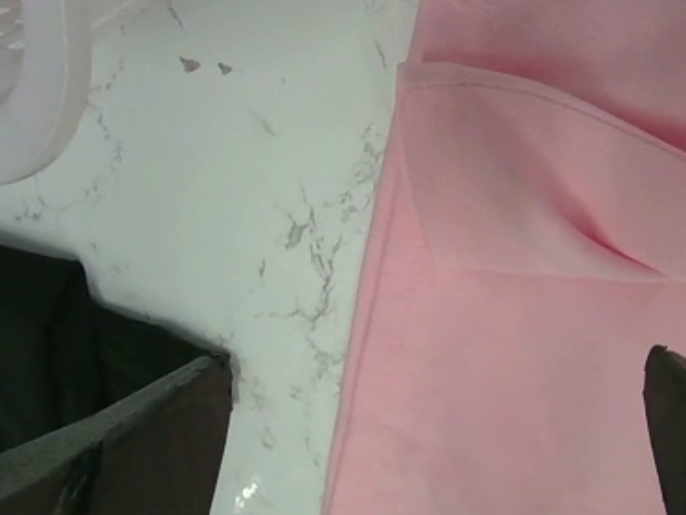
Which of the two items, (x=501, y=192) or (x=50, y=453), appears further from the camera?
(x=501, y=192)

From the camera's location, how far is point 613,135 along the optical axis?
0.661ft

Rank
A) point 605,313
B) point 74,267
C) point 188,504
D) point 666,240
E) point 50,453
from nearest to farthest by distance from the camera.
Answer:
point 50,453 → point 188,504 → point 666,240 → point 605,313 → point 74,267

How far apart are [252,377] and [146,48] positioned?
0.13m

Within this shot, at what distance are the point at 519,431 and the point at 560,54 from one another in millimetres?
135

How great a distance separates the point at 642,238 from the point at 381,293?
93 mm

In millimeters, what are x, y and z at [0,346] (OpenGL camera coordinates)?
(-134, -36, -303)

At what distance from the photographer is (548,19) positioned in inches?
7.87

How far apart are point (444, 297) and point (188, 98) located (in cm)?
11.2

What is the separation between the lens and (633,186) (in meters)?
0.20

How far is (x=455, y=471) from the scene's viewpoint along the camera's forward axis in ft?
0.91

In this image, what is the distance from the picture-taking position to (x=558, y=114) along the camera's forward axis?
20.5 centimetres

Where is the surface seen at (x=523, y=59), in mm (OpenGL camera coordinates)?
(53, 58, -207)

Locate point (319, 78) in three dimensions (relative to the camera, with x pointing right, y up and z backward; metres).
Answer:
(-0.007, 0.058, -0.237)

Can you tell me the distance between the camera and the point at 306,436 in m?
0.30

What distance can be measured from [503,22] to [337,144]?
0.222 feet

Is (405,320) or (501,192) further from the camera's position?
(405,320)

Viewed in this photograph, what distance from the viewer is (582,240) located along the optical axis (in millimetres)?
215

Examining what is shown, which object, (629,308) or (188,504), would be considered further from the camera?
(629,308)

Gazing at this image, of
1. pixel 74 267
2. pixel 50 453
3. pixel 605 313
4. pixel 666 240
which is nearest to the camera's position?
pixel 50 453

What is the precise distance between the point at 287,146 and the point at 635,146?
0.12 meters

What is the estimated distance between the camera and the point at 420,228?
240 mm

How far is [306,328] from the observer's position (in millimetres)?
280
